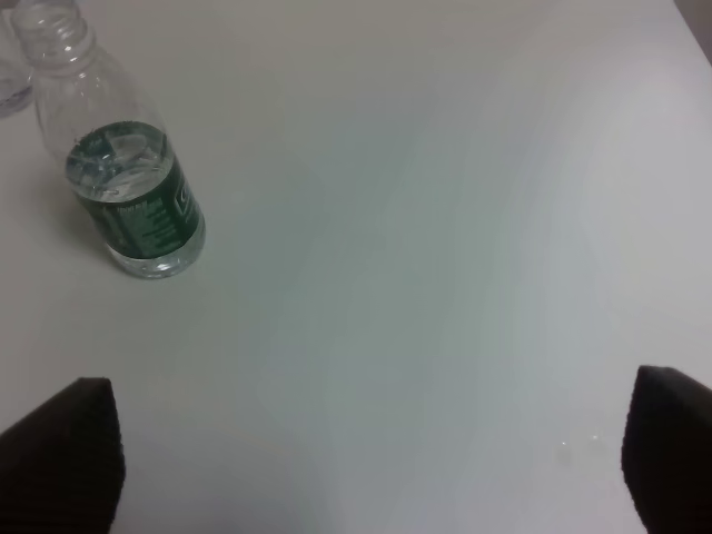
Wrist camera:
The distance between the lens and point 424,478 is 328 millimeters.
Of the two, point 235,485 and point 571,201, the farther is point 571,201.
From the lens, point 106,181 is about 337 millimeters away.
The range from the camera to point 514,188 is 433 millimeters.
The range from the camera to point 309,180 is 448 millimeters.
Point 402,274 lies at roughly 399 millimeters from the camera.
